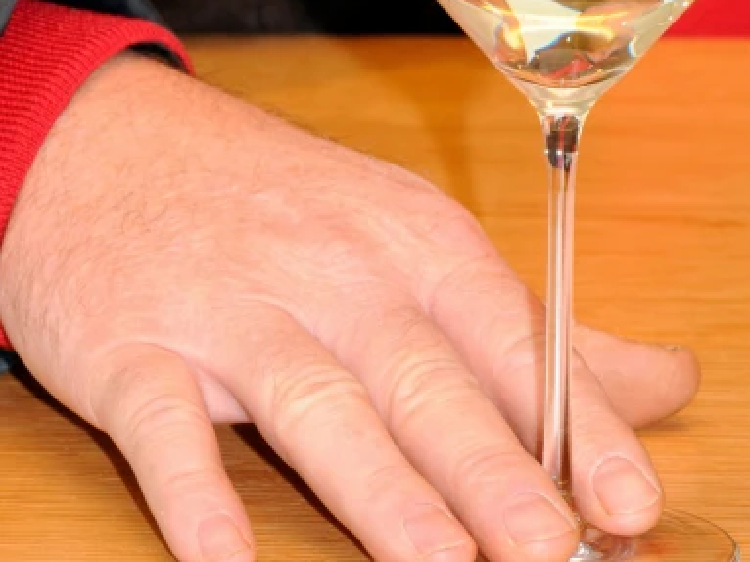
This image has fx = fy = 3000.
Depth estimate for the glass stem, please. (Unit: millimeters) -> roughly 644 mm
